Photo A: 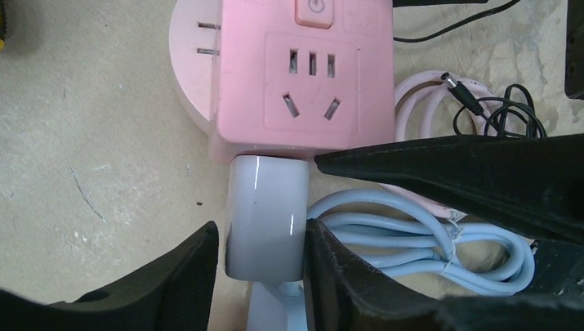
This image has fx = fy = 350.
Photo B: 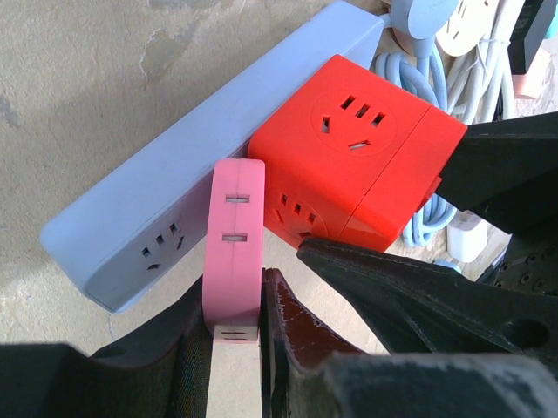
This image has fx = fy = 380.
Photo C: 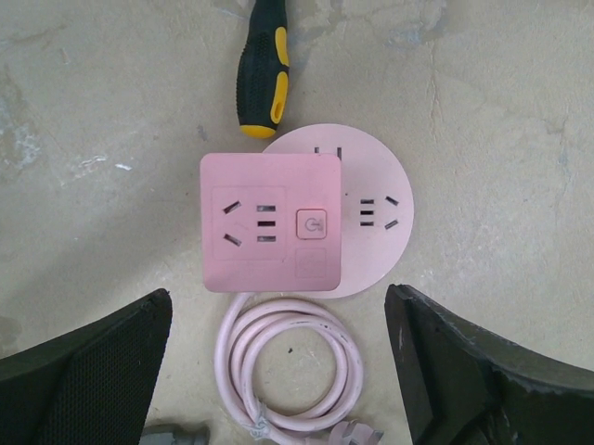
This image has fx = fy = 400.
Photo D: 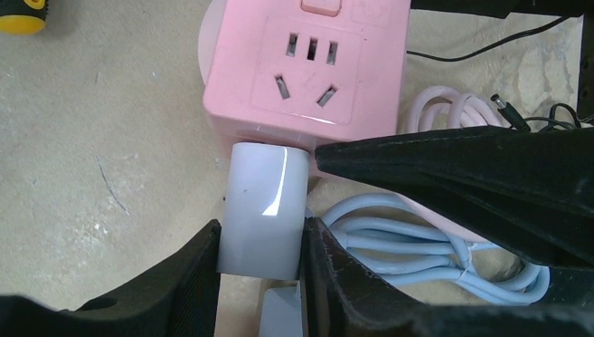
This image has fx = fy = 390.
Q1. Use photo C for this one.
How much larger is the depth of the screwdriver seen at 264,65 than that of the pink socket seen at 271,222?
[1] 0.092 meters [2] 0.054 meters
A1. 2

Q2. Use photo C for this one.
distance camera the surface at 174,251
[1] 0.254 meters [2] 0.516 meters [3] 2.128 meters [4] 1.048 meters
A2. 1

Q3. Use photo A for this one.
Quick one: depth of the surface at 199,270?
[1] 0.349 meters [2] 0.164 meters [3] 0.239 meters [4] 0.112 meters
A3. 4

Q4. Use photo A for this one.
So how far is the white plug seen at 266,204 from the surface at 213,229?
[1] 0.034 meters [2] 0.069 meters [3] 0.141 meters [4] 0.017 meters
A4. 1

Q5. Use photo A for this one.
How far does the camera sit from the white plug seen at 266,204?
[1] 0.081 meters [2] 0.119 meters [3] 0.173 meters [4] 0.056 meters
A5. 2

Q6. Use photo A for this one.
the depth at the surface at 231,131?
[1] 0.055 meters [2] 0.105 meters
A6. 2

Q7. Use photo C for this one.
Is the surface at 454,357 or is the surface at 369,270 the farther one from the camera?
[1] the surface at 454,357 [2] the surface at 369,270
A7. 2

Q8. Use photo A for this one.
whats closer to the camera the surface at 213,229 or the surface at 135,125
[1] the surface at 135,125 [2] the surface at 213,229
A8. 2

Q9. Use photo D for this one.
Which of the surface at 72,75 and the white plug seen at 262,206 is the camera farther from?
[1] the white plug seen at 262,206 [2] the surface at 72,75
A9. 2

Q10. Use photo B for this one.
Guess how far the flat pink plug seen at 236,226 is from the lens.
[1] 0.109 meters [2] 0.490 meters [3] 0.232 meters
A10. 1

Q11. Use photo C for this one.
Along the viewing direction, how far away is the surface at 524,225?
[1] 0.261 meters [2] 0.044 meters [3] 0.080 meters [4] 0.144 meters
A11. 1

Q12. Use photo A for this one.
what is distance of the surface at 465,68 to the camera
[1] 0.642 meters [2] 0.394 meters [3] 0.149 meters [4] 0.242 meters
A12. 4

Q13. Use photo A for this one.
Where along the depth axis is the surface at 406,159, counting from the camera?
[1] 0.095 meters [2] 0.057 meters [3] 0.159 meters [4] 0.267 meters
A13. 1

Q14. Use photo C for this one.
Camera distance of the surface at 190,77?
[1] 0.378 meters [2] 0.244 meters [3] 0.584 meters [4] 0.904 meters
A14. 2

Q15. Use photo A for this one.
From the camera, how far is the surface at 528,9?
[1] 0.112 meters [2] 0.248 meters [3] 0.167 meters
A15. 2

